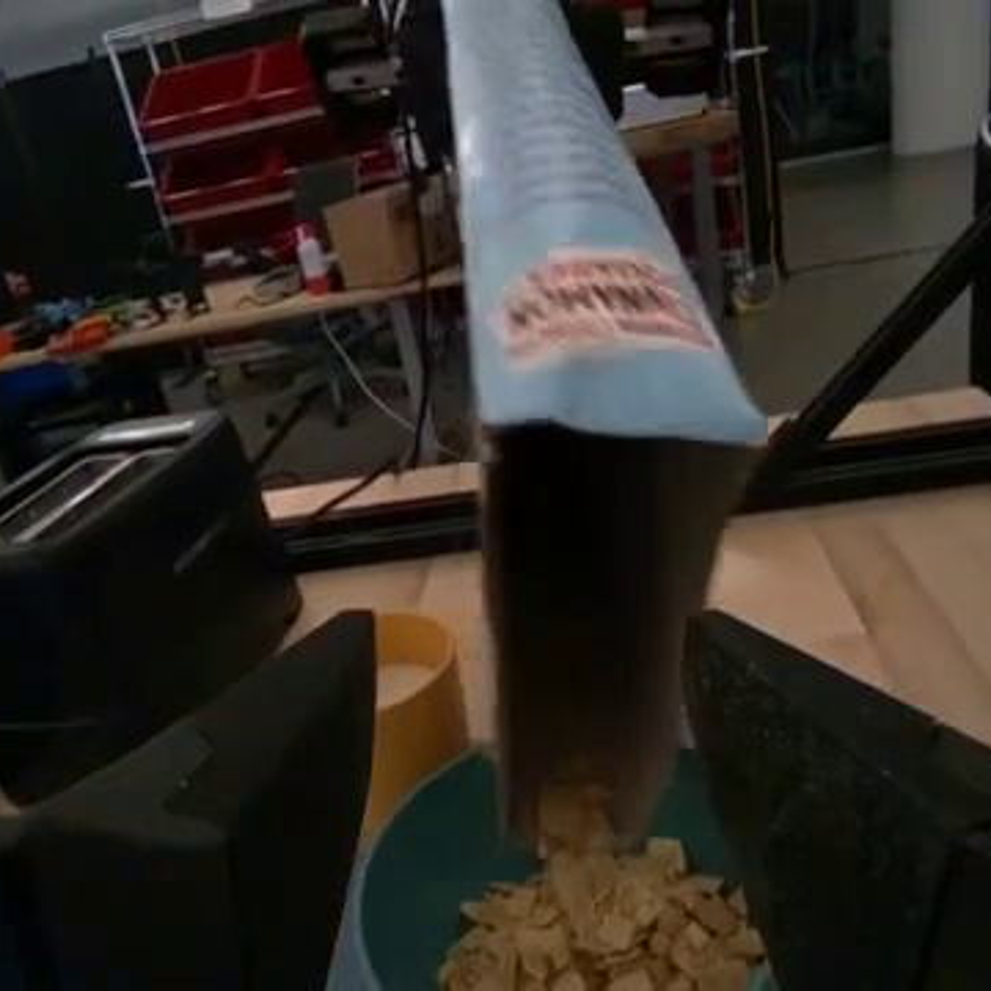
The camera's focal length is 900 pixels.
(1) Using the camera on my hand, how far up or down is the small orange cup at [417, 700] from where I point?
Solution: It's 0.149 meters down.
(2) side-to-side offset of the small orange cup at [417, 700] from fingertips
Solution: Just about 0.031 meters left.
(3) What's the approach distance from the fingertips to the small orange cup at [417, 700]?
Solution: About 0.225 meters.
